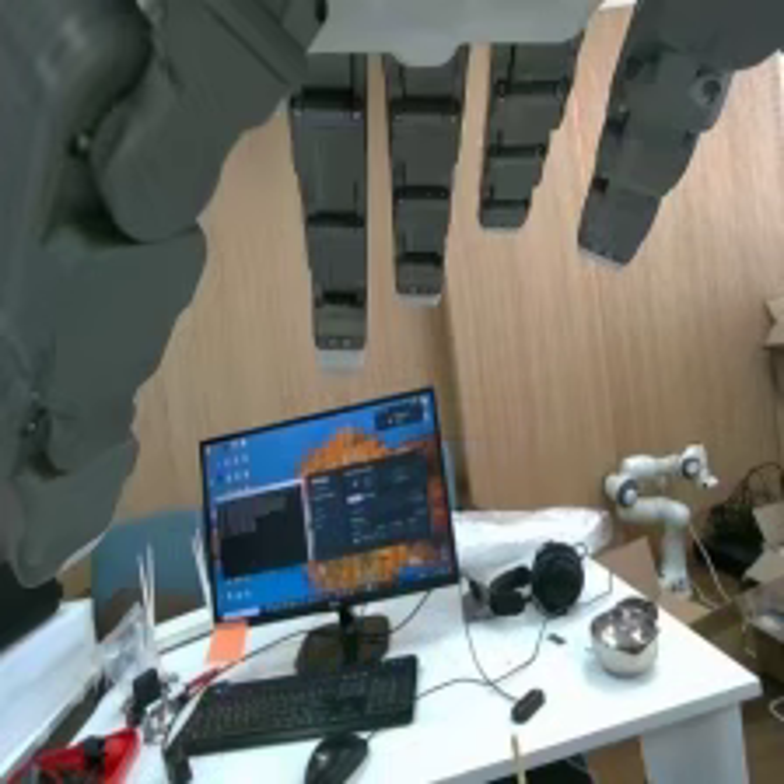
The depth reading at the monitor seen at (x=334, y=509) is 105 cm.
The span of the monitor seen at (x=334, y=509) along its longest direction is 54 cm.
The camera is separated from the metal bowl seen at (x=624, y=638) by 79 cm.
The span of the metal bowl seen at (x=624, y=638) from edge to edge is 10 cm.
